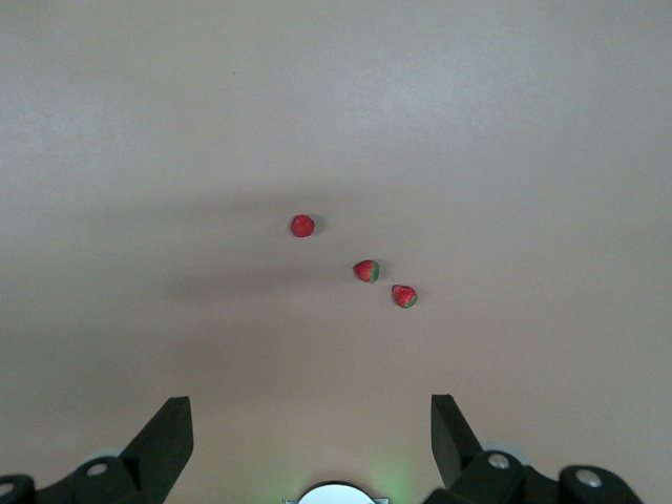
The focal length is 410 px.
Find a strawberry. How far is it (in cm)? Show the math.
Pixel: (366, 271)
Edge pixels: (353, 271), (379, 271)
Apparent size = 379 - 353 = 26 px
Real size ≈ 3.8 cm
Depth = focal length × real size / apparent size = 410 × 3.8 / 26 = 59.9 cm
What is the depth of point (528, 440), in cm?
67.5
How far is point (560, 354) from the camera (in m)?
0.63
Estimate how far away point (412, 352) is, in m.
0.64
